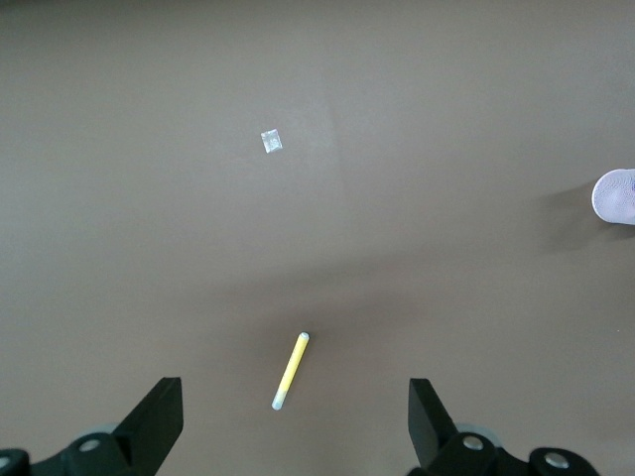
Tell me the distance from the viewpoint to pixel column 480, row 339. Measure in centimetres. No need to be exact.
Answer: approx. 61 centimetres
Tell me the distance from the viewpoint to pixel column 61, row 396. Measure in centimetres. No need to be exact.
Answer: approx. 61 centimetres
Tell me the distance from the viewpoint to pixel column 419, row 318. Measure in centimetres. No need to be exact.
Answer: approx. 60 centimetres
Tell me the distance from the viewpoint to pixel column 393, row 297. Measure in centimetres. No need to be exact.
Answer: approx. 60 centimetres
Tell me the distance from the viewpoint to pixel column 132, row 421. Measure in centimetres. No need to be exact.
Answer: approx. 12 centimetres
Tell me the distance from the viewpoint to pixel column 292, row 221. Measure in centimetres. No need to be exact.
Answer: approx. 58 centimetres
